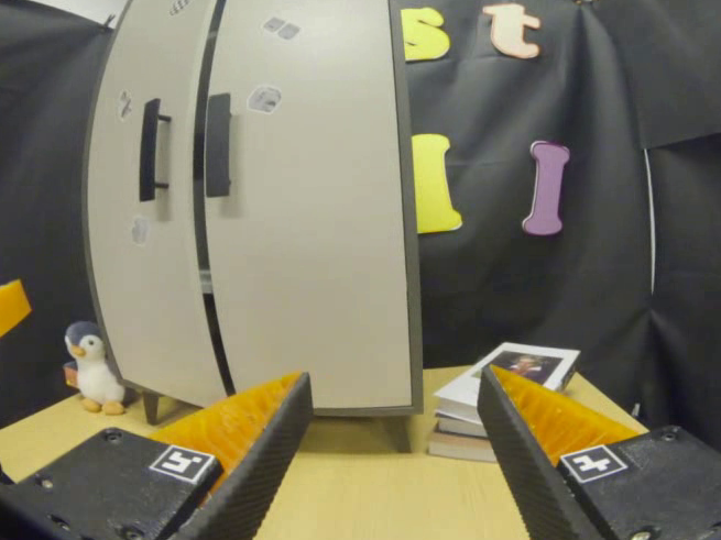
**So how far away from us is the point at (441, 363) in this picture? Reply in plain English.**
Roughly 0.976m.

**please estimate depth for the point at (520, 160)
Reply in plain English.**
About 0.820m.

**Tell me how far into the scene the point at (423, 19) sits, measured from the camera. Reply in plain English.**
Depth: 0.789m.

**So how far away from us is the point at (115, 309) in this picture? Reply in plain English.**
Looks like 0.455m.

**How far away does the point at (385, 420) sit from the point where this was shot? Reply in plain English.**
About 0.595m.

**Camera distance of the point at (454, 341)? Reply in plain English.**
The camera is 0.954m from the point at (454, 341).

